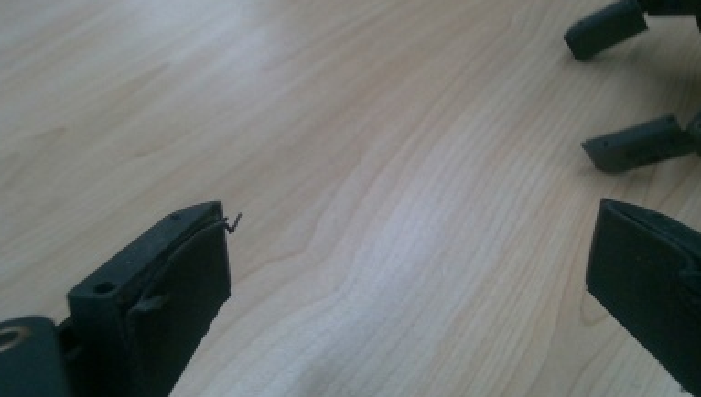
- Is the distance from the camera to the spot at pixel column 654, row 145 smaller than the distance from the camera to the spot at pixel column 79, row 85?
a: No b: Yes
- b
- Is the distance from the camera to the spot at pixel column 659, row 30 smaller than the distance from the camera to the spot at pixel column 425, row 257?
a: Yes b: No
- b
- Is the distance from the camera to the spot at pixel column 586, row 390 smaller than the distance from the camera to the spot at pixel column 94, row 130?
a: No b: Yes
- b
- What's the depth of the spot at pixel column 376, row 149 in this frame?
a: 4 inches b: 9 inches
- b
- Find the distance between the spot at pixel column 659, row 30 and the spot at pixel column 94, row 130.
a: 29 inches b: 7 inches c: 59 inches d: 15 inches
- d
